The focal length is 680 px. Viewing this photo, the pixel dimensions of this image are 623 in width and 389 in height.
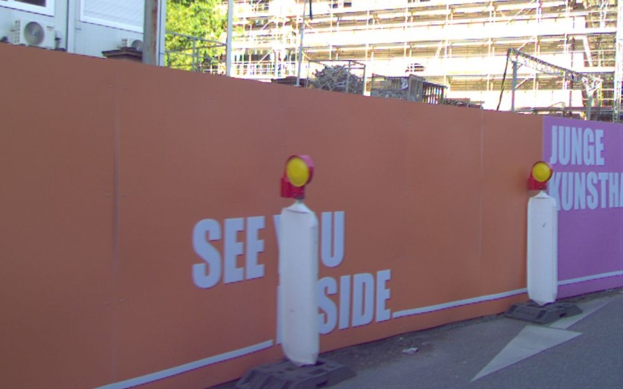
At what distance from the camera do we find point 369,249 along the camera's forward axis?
18.3ft

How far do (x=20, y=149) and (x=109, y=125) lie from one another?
0.56 m

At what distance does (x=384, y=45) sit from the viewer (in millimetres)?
43391

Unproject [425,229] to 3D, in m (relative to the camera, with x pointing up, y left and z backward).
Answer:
(-0.30, -1.01, -6.12)

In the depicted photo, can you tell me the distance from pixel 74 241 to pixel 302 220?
156 centimetres

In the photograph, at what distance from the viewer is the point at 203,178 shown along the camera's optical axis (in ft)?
14.0

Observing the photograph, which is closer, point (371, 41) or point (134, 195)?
point (134, 195)

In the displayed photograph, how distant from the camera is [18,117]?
3.31 meters

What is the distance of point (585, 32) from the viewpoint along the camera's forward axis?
38120 mm

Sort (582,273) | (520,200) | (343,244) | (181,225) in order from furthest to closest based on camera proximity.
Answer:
(582,273) → (520,200) → (343,244) → (181,225)

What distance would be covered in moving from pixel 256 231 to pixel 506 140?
3.31m

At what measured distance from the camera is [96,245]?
367 centimetres

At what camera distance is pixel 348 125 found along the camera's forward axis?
5.40 meters

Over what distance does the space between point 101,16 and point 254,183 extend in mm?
10883

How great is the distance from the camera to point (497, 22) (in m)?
40.2

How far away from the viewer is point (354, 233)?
5.45 meters

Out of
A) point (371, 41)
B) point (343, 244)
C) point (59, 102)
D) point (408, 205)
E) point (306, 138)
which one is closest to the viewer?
point (59, 102)

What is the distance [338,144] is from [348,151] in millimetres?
116

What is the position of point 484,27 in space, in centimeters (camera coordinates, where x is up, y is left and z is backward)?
(956, -1023, -4054)

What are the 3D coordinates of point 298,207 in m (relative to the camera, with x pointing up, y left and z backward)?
(-0.09, 0.10, -4.94)

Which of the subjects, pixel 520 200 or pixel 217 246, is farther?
pixel 520 200

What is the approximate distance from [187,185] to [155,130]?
41 centimetres

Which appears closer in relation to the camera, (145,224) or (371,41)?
(145,224)
